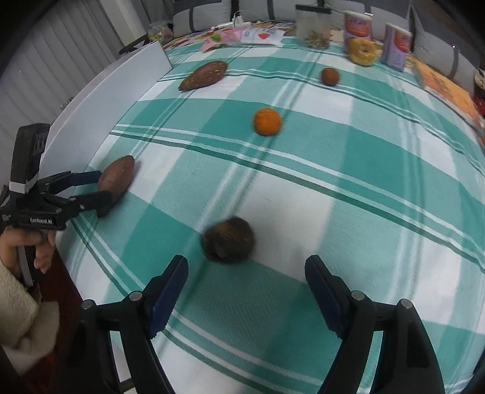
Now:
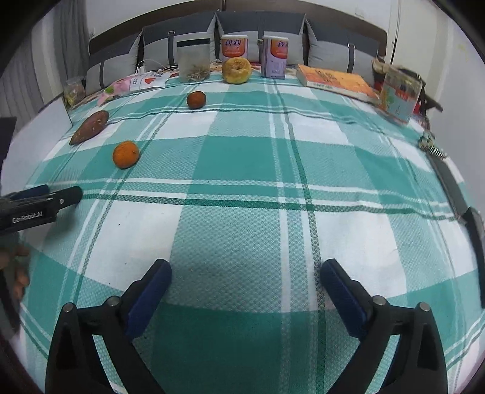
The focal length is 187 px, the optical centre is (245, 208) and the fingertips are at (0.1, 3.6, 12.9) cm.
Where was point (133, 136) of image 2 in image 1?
[267, 100]
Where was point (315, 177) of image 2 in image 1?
[429, 204]
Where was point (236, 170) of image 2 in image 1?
[376, 176]
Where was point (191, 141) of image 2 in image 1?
[333, 127]
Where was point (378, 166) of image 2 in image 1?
[469, 208]
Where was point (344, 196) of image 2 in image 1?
[443, 230]
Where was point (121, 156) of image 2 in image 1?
[266, 124]
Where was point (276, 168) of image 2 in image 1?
[405, 184]
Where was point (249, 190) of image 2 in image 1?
[384, 200]
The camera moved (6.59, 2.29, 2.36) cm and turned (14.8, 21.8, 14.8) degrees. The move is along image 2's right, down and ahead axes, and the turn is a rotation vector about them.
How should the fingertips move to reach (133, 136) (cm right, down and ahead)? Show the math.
Match in image 1: (267, 100)
Lens distortion: too large to triangulate
Depth by eye ≈ 21.5 cm
Right of the camera ≈ -15.7 cm
Down from the camera ≈ -10.1 cm
Offset = (right, down, depth) − fingertips = (-15.7, -10.1, 21.5) − (0.1, 3.6, 12.9) = (-15.8, -13.7, 8.6) cm
Would closing now pinch that exact spot? no
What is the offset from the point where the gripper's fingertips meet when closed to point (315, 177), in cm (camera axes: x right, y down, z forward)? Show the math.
Match in image 1: (429, 204)
Lens distortion: too large to triangulate
Depth by eye ≈ 16.4 cm
Right of the camera ≈ 6.5 cm
Down from the camera ≈ -2.9 cm
Offset = (right, down, depth) − fingertips = (6.5, -2.9, 16.4) − (0.1, 3.6, 12.9) = (6.4, -6.5, 3.5) cm
Would closing now pinch that exact spot? no
